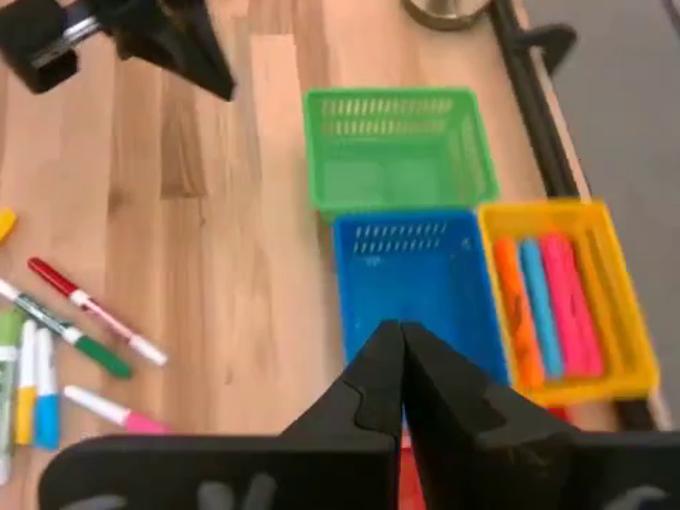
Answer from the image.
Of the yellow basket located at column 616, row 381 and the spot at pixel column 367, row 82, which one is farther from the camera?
The spot at pixel column 367, row 82

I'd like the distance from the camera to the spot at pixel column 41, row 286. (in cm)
36.8 centimetres

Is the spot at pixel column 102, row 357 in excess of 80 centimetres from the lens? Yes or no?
No

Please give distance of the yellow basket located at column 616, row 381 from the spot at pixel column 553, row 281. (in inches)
3.6 inches

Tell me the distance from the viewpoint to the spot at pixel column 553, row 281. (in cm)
38.2 centimetres

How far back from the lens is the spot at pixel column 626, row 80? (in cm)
165.5 centimetres

